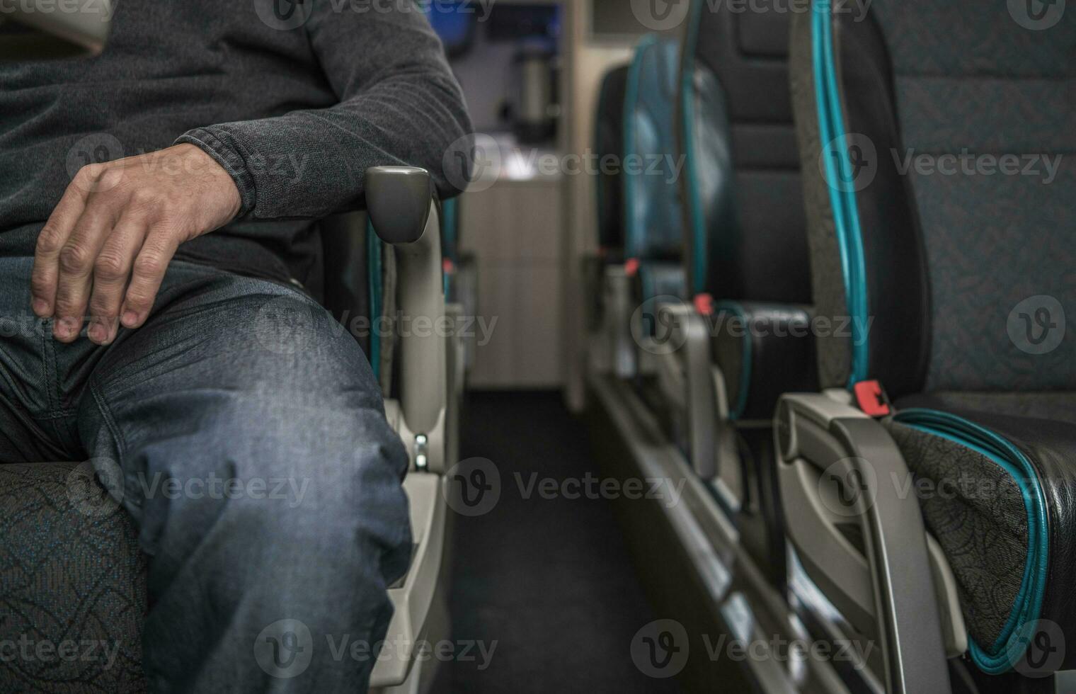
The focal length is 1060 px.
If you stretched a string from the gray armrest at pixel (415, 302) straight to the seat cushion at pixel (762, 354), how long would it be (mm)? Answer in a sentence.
I'd say 654 mm.
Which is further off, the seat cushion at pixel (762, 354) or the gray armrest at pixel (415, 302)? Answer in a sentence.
The seat cushion is deeper.
